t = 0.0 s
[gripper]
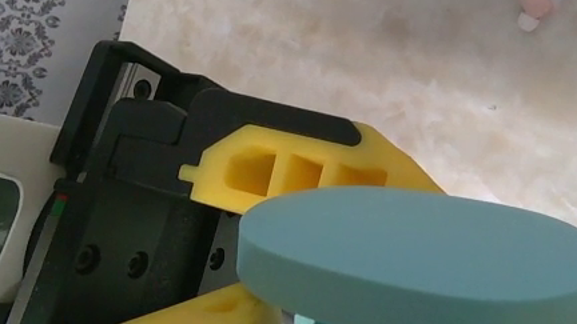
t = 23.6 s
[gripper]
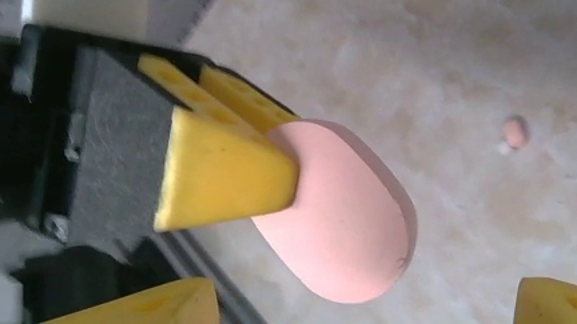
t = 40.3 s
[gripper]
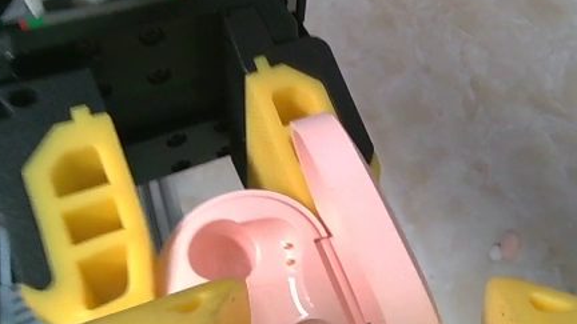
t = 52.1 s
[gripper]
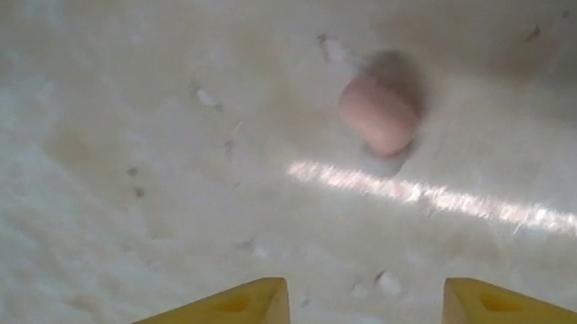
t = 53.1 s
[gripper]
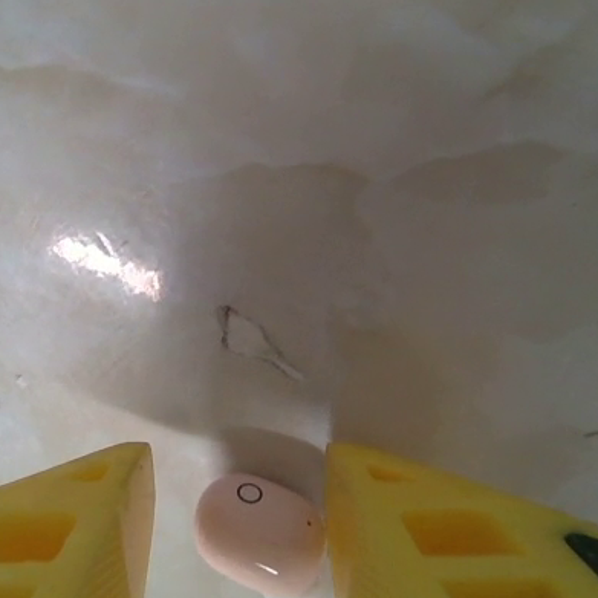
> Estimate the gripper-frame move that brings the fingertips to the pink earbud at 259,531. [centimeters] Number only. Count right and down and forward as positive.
[+0.3, +0.8, -0.4]
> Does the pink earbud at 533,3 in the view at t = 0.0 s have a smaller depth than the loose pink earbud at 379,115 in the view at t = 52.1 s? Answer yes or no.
No.
